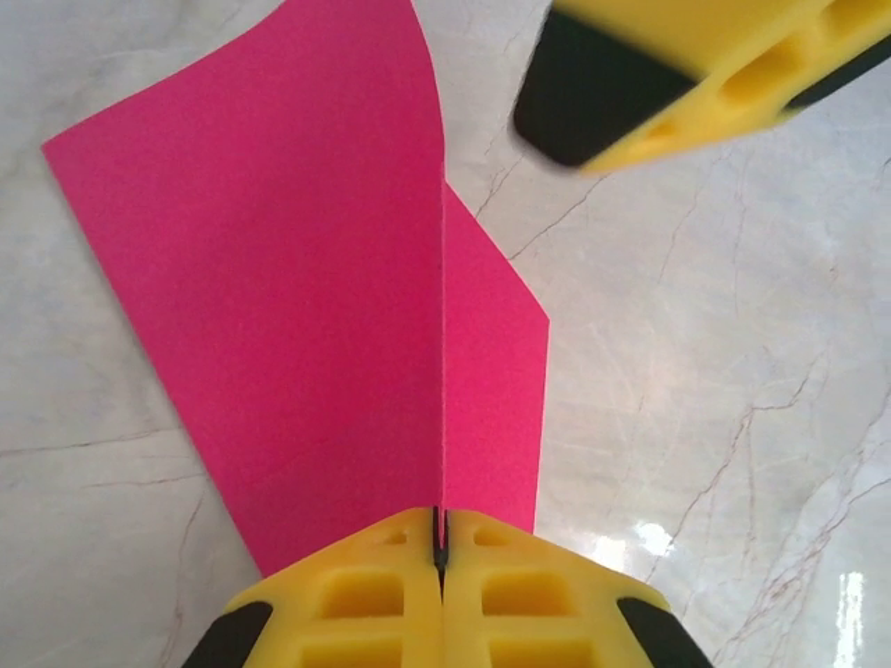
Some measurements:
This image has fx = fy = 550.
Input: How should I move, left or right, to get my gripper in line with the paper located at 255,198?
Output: Easy: left.
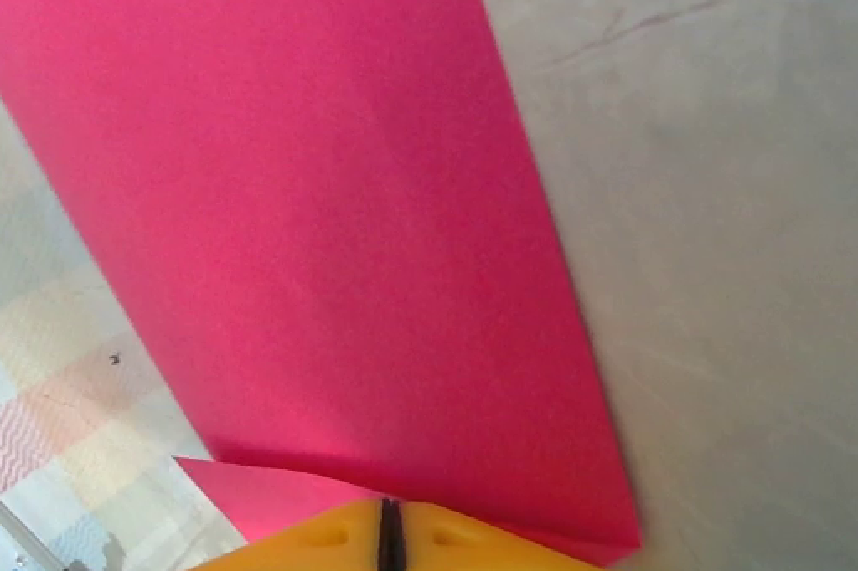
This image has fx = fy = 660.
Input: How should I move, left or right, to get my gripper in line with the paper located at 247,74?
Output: Easy: left.
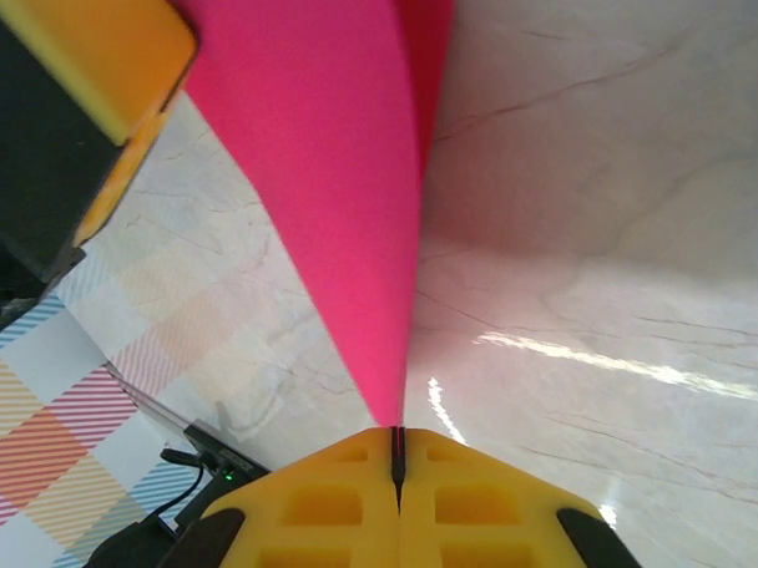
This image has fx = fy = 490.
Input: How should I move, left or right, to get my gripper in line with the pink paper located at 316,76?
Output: Easy: left.
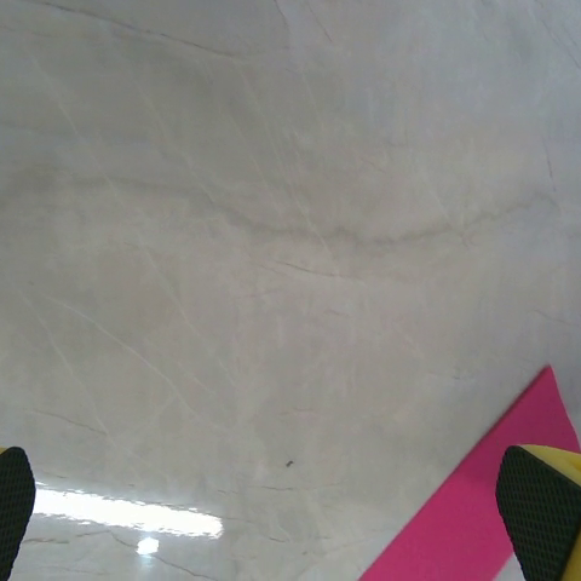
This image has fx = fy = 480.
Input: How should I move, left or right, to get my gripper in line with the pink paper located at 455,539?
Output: Easy: right.
